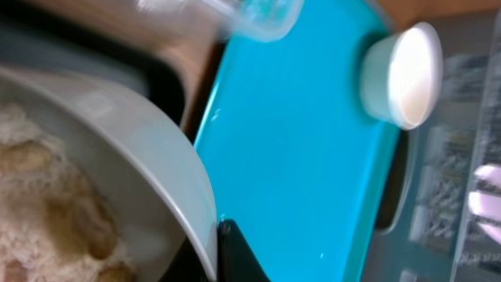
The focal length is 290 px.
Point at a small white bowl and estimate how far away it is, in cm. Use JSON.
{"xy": [412, 84], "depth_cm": 39.3}
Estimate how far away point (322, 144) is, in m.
0.332
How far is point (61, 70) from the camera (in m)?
0.182
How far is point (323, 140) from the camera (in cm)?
33.2
